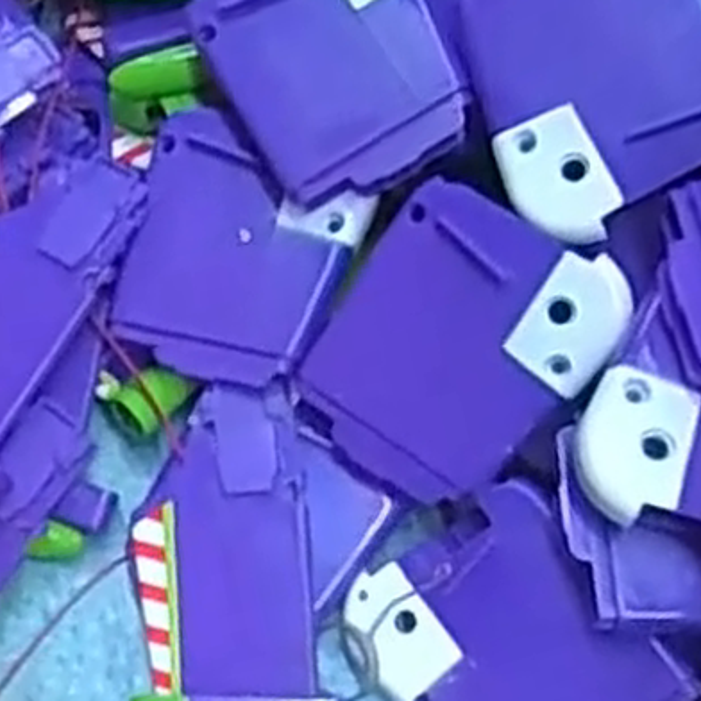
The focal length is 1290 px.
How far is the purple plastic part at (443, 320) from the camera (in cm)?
27.3
